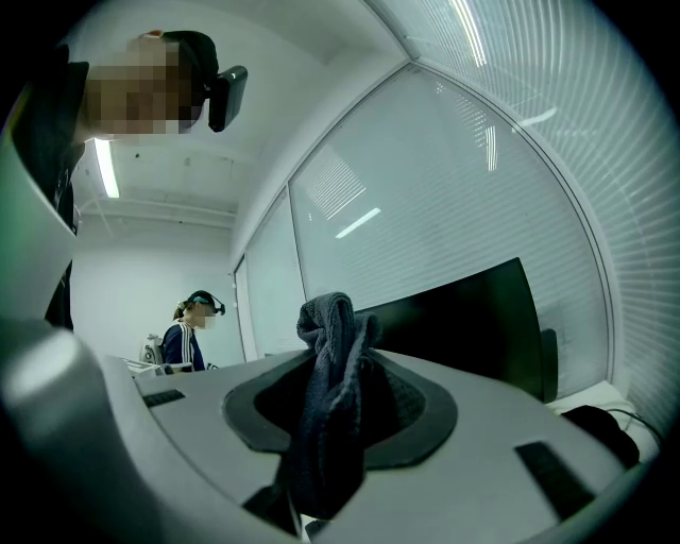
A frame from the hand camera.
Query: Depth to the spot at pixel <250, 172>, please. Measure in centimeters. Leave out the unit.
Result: 204.5
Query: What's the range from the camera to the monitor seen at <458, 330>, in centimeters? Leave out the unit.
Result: 29.9
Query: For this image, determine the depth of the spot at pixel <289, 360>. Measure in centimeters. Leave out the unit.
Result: 8.1
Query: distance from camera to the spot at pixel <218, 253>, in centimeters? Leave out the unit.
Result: 253.5
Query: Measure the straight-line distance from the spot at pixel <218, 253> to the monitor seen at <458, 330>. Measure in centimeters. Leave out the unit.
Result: 340.0
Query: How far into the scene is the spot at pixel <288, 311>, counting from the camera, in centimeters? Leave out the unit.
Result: 115.1
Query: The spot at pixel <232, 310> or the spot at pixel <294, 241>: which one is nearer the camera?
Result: spot at pixel <294, 241>
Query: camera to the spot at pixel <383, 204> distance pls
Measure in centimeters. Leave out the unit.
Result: 64.5
